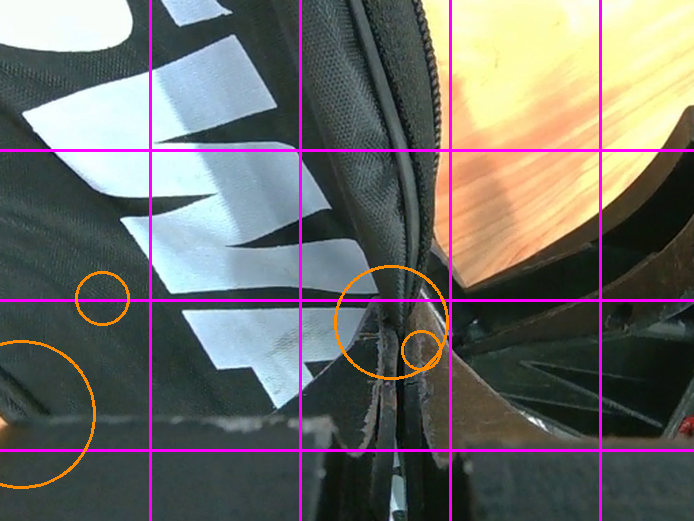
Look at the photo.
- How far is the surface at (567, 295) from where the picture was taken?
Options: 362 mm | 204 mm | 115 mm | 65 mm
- 204 mm
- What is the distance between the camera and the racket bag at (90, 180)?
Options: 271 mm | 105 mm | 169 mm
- 169 mm
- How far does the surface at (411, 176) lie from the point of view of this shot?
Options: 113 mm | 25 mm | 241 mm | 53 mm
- 113 mm
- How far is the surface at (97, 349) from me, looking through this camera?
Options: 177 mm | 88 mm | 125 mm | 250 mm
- 177 mm
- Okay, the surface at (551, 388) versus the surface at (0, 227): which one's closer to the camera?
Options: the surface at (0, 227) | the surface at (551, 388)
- the surface at (0, 227)
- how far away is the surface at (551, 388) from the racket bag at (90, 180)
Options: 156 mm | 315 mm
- 156 mm
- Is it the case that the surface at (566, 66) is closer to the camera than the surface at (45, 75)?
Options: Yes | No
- No
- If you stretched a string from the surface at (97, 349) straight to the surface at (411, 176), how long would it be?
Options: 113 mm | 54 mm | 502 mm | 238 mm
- 113 mm
